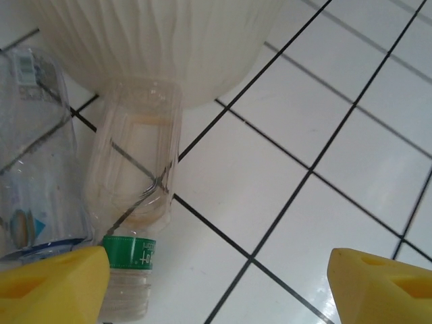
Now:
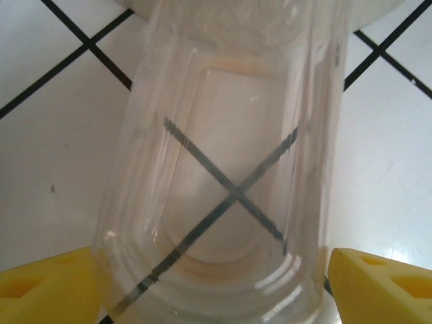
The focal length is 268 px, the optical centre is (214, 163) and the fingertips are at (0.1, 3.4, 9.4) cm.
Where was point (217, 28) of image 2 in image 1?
[134, 105]
